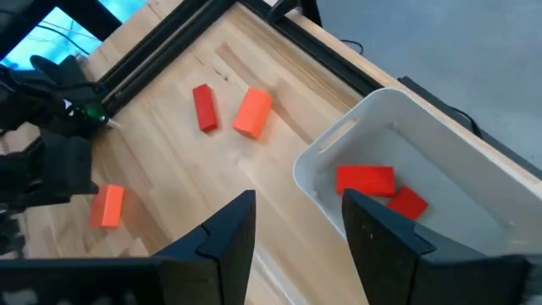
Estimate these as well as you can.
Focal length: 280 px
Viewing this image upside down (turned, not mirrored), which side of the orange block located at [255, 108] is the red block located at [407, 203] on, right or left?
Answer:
left
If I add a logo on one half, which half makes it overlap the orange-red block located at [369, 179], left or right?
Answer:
right
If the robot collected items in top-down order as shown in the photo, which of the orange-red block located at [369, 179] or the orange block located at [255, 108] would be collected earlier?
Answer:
the orange block
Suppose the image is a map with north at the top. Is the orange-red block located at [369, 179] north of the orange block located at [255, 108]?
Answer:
no
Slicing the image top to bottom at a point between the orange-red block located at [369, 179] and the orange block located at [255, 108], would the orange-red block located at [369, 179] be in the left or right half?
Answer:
right
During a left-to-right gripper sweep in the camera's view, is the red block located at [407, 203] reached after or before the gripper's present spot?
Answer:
after
